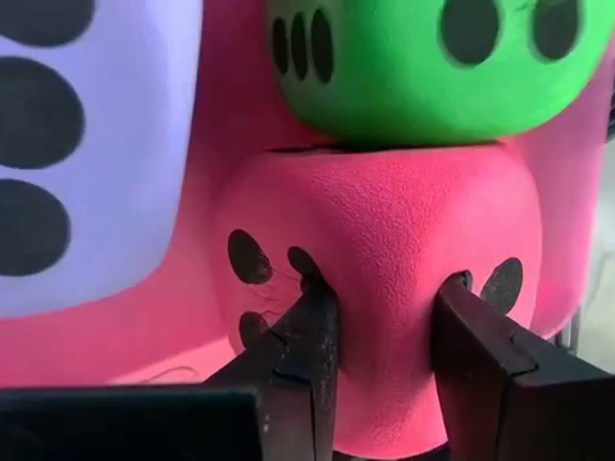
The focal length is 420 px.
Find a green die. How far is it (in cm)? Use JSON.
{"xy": [415, 72], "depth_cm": 9.3}
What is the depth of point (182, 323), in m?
0.175
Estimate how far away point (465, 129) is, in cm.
10.7
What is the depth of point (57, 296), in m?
0.076
